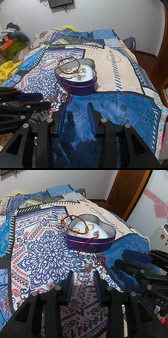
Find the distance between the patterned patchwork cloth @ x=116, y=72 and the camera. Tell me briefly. Close to 7.8 in.
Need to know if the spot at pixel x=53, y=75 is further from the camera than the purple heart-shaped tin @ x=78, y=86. Yep
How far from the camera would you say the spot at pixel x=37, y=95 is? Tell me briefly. Roughly 5.8 in.
